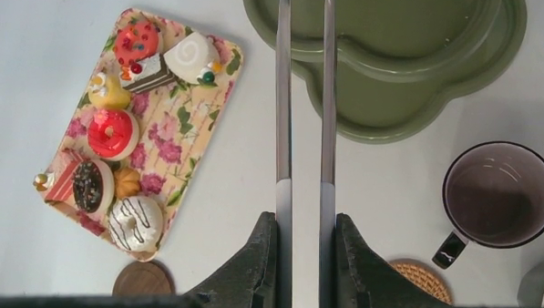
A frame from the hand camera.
The z-distance from the camera to pixel column 109, row 85 is 542mm.
Looking through the camera, the mauve mug seen at column 499, row 196 is about 367mm away.
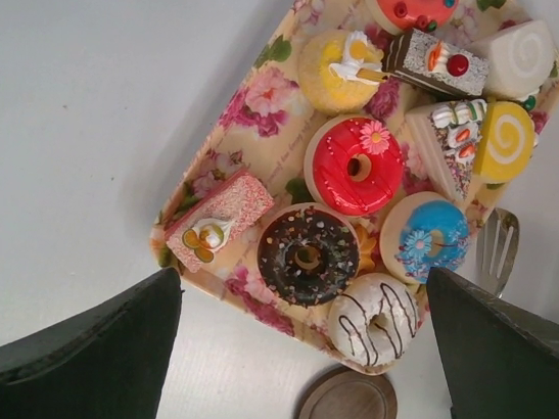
The z-distance from the camera to pixel column 152, row 89 is 276mm.
Looking through the camera, the tray seen at column 265, row 92 is about 292mm away.
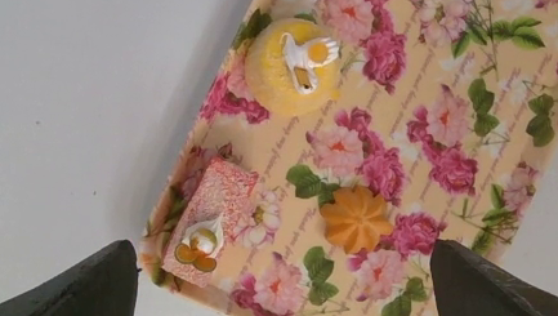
The z-distance from the camera to the orange pastry seen at column 353, row 217 is 329mm.
Looking through the camera, the pink cake slice seen at column 208, row 222 is about 286mm away.
